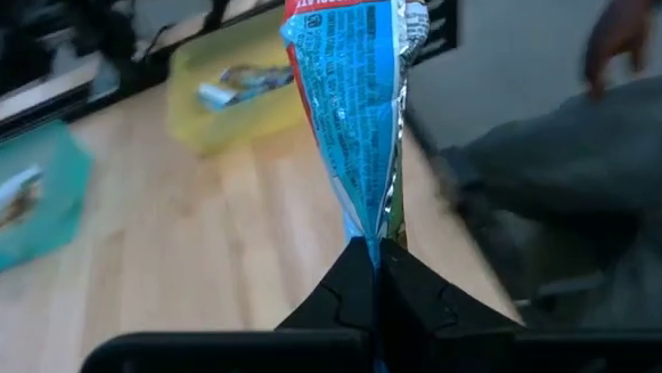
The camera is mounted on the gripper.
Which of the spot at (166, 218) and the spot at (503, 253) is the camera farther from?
the spot at (166, 218)

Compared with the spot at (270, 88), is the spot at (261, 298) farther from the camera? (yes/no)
no

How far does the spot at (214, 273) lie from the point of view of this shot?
401 millimetres

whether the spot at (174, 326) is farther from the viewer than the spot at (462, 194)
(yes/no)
yes

